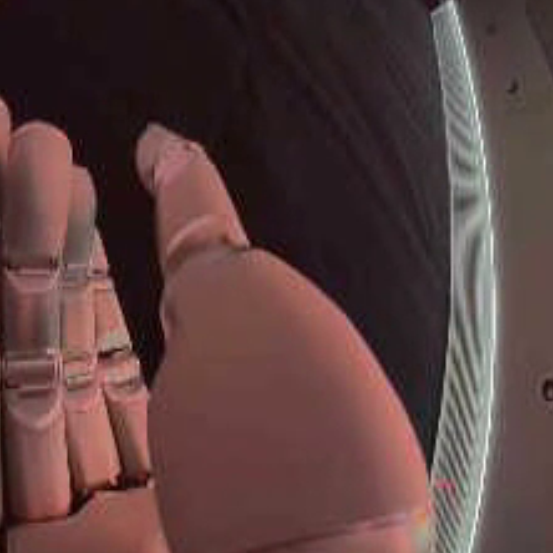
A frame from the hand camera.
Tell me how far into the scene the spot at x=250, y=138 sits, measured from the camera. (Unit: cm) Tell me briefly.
In this image, the depth of the spot at x=250, y=138 is roughly 70.6 centimeters.
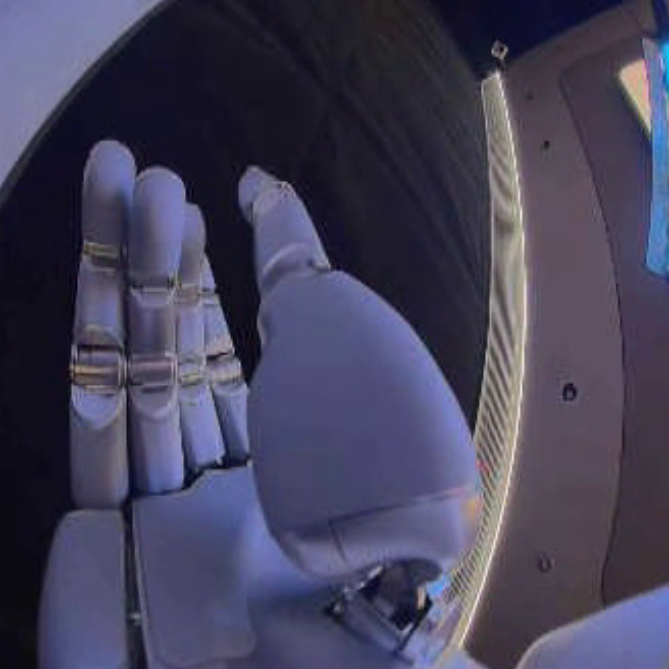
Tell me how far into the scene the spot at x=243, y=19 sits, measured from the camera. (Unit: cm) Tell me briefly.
In this image, the depth of the spot at x=243, y=19 is roughly 51.4 centimeters.
